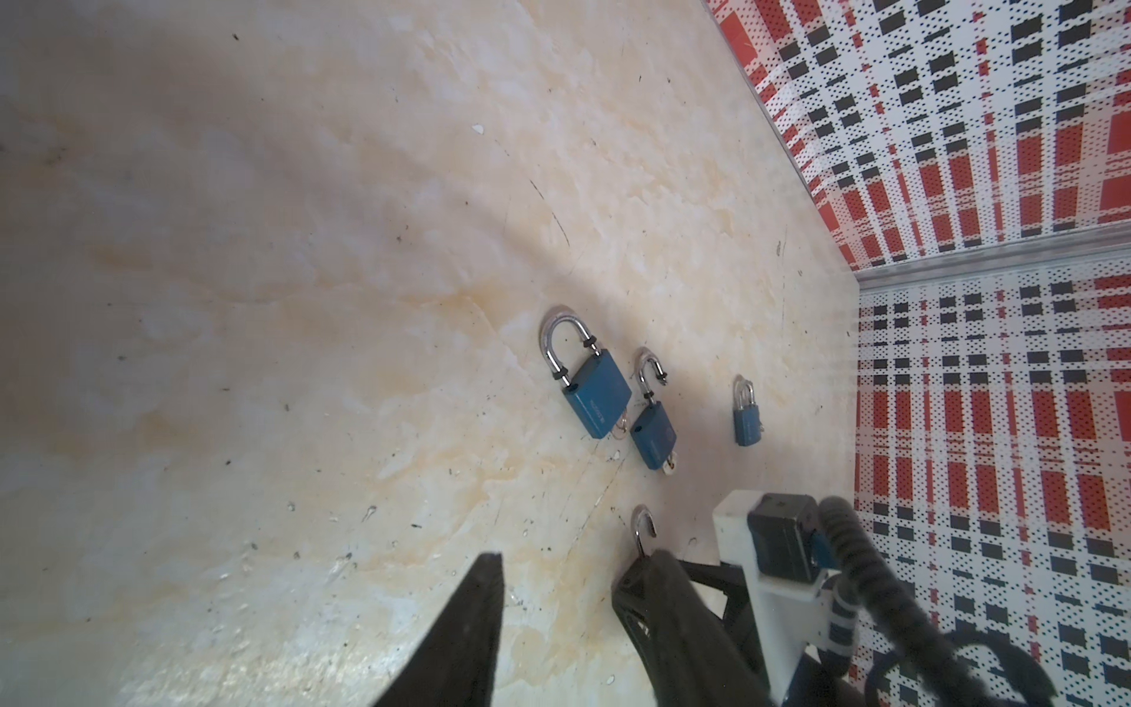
Is the blue padlock located at (598, 393) too broad to fit between fingers with a 7.6cm opening? Return a boolean. Answer: false
For a robot that picked up the silver shackle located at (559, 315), which way would it carry it to reach the dark grey padlock located at (748, 420), left or right in the frame? Answer: right
Against the dark grey padlock located at (748, 420), is the blue padlock located at (598, 393) farther from or nearer to the camera? Reply farther or closer. Answer: closer
In camera terms, the target is the blue padlock located at (598, 393): what left/right, up/down and forward/back move should the silver shackle located at (559, 315) make to get there? Answer: 2.6cm to the right / 4.8cm down / 0.3cm forward
